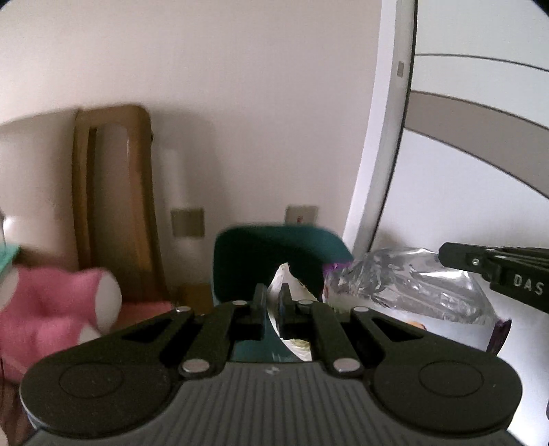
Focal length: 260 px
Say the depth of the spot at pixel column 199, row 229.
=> 0.628 metres
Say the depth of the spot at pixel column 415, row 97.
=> 0.456 metres
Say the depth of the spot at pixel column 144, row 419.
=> 0.038 metres
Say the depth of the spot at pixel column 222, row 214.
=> 0.625 metres
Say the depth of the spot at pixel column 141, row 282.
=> 0.528 metres
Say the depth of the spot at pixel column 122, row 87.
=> 0.418 metres
